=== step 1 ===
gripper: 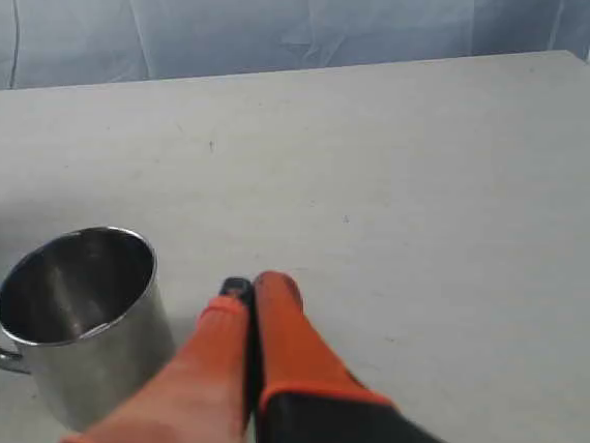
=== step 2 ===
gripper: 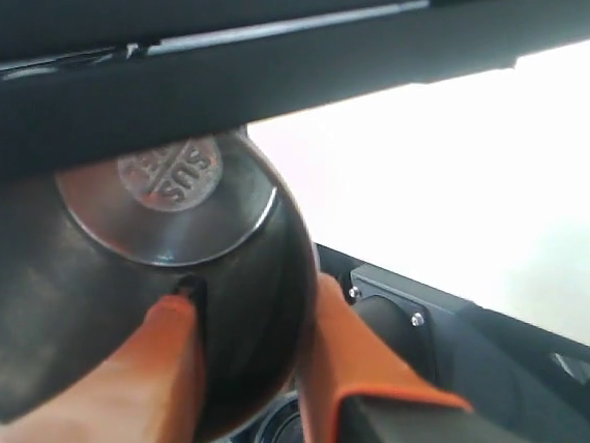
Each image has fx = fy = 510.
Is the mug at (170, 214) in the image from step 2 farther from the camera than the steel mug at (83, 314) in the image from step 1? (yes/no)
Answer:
No.
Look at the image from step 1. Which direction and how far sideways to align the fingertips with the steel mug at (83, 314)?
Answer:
Left 0.106 metres.
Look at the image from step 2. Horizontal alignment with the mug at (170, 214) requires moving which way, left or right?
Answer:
Left.
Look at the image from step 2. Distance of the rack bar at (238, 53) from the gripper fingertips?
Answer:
About 0.072 metres.
